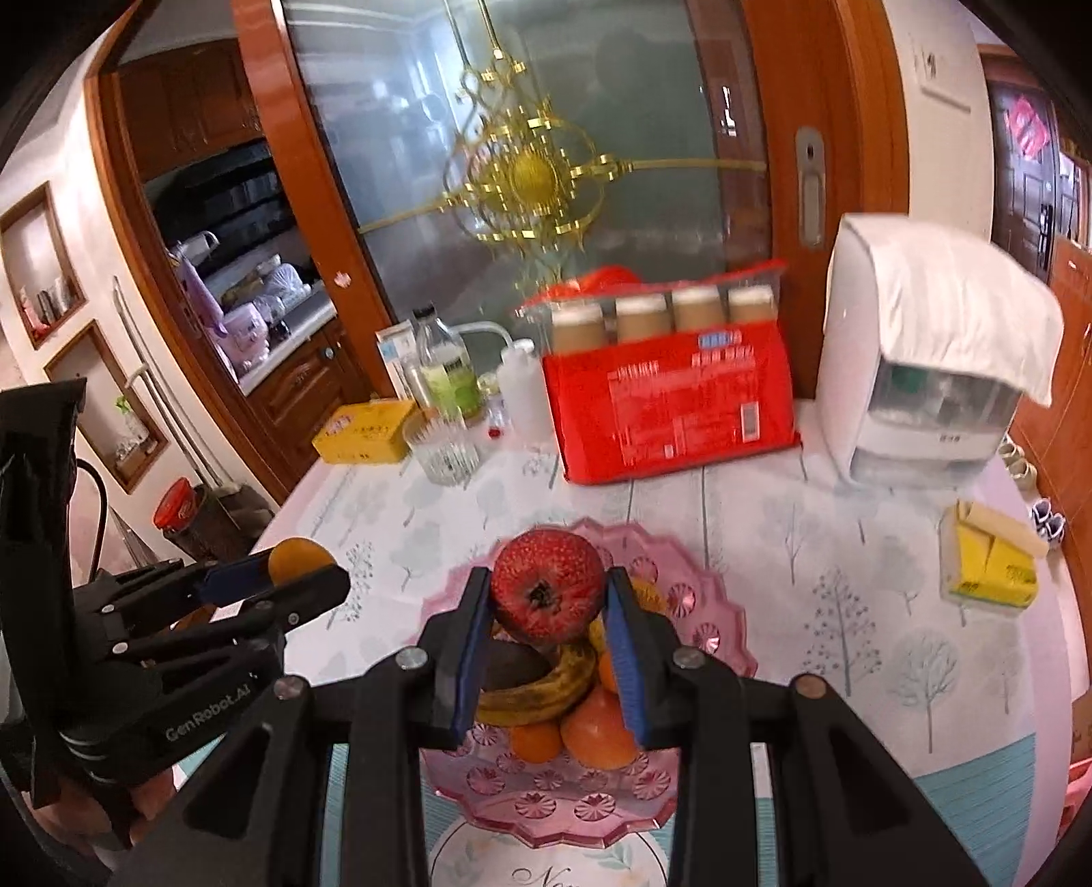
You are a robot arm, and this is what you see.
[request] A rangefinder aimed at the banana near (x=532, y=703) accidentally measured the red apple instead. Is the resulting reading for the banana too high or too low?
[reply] too low
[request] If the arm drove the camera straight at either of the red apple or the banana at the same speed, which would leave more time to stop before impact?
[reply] the banana
